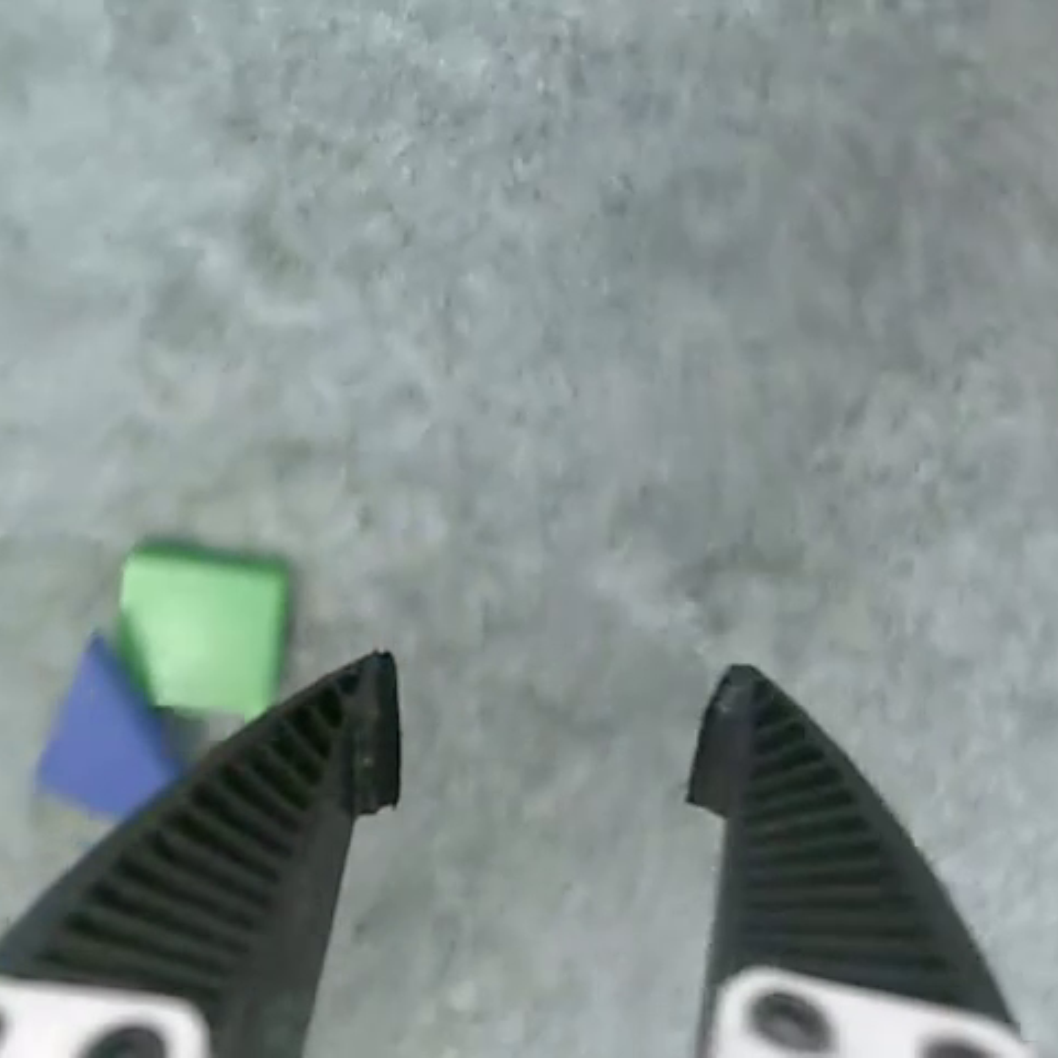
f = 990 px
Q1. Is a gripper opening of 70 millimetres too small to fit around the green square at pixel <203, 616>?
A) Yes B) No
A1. B)

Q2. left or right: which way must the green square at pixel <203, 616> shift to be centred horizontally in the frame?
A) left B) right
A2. B)

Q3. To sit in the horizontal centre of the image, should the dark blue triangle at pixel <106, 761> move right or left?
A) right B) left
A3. A)

